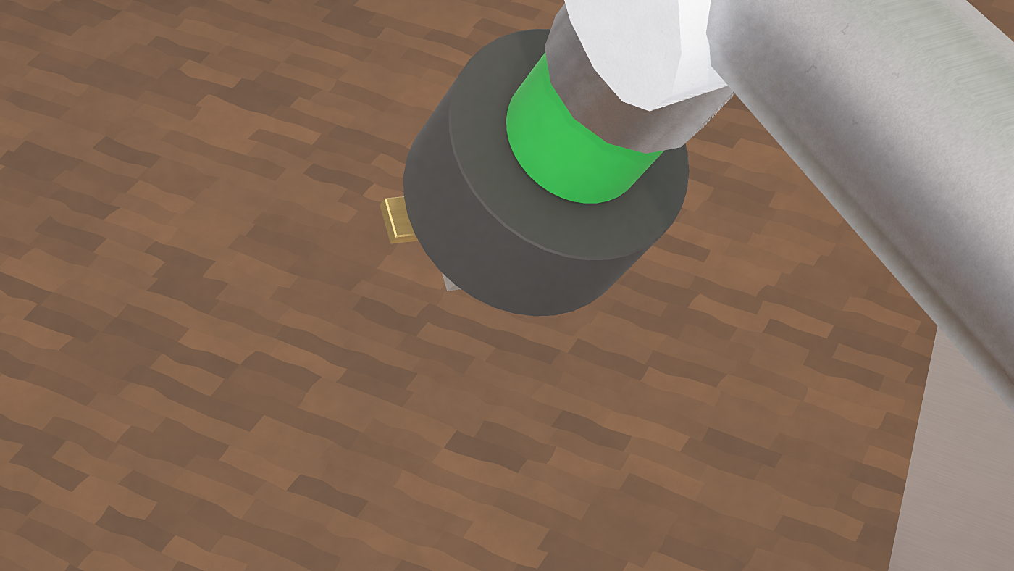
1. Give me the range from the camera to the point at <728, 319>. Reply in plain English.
The point at <728, 319> sits about 1910 millimetres away.
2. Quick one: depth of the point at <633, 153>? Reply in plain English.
Around 575 millimetres.
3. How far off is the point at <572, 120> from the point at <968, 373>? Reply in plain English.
My estimate is 234 millimetres.
